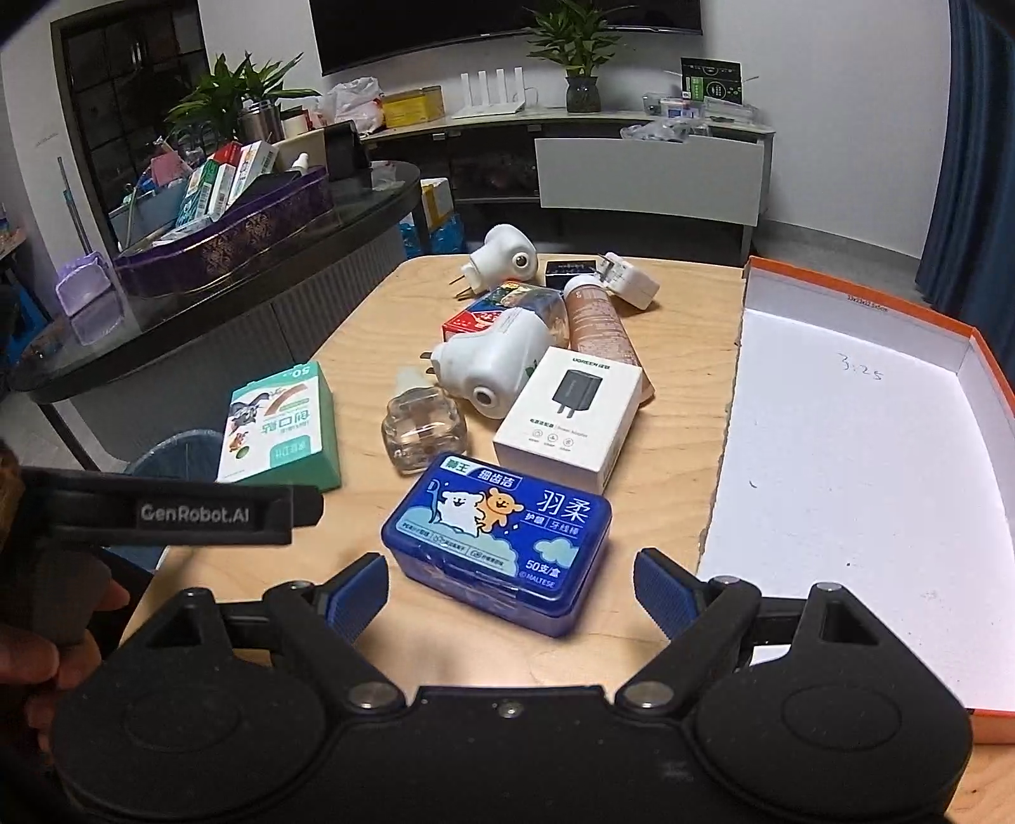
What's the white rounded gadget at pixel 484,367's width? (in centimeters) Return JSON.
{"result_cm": 4.6}
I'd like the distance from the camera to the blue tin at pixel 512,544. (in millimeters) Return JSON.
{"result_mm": 180}
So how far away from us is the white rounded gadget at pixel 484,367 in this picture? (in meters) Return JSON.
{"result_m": 0.251}
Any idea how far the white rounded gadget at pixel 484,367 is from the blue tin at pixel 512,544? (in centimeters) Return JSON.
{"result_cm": 10.7}
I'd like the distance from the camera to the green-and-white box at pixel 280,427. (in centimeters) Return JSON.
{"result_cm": 24.9}
